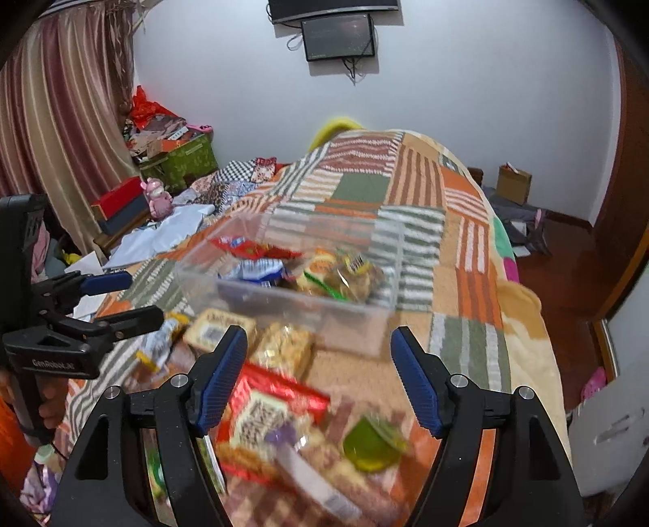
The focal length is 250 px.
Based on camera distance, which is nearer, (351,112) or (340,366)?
(340,366)

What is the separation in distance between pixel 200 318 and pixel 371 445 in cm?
21.8

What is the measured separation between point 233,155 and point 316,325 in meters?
1.879

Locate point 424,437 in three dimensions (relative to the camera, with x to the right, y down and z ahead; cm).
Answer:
(9.2, 14.5, 16.5)

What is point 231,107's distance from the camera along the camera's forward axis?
1449 mm

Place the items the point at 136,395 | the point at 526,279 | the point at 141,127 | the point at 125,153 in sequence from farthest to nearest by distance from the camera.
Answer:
1. the point at 141,127
2. the point at 125,153
3. the point at 526,279
4. the point at 136,395

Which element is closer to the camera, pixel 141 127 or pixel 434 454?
pixel 434 454

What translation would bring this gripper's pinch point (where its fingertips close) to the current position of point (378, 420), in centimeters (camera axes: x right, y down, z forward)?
(4.4, 7.5, 2.9)

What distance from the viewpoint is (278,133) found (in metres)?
1.543

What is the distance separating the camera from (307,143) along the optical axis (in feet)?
5.081

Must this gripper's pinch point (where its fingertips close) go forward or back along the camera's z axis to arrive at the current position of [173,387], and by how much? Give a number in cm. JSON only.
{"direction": "back", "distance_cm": 6.3}

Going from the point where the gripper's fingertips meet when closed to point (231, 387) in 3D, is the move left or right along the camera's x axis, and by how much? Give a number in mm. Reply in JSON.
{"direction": "left", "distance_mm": 34}

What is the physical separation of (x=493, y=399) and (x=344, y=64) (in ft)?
5.344

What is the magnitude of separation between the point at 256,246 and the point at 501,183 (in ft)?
4.742

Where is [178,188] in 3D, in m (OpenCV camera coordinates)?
(-0.941, -0.546, 1.455)

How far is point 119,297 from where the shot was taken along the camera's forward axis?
1.269ft

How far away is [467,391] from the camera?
0.208 feet

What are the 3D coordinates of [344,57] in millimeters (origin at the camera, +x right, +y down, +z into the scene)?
(151, -1197, 1035)

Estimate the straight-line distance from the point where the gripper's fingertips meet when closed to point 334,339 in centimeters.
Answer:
12.6

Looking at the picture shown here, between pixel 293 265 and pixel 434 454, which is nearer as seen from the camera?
pixel 434 454

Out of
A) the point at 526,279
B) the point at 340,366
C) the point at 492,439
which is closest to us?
the point at 492,439

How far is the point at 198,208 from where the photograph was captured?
0.936m

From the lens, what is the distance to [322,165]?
59.4 centimetres

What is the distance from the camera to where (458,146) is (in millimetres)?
1270

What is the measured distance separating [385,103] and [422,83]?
0.897 feet

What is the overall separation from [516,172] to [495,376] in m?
1.353

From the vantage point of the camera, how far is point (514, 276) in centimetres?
37.4
